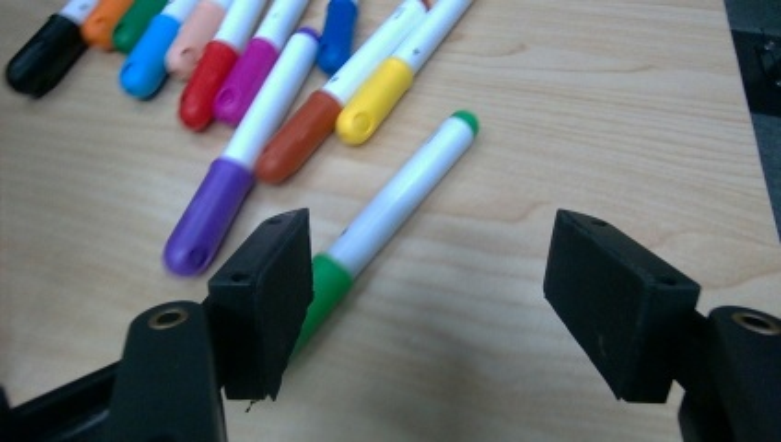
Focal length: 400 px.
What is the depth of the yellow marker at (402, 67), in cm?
17.9
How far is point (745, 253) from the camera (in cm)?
15.5
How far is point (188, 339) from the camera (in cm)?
6.1
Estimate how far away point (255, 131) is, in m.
0.167
